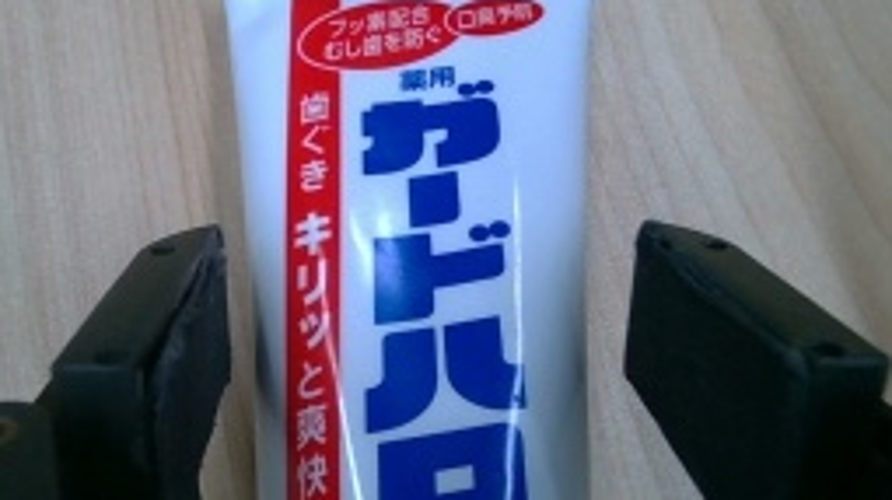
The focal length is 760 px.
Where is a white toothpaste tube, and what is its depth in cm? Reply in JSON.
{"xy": [432, 330], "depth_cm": 9.6}
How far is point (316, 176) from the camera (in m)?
0.105
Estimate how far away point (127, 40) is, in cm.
13.2
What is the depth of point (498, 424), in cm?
9.2
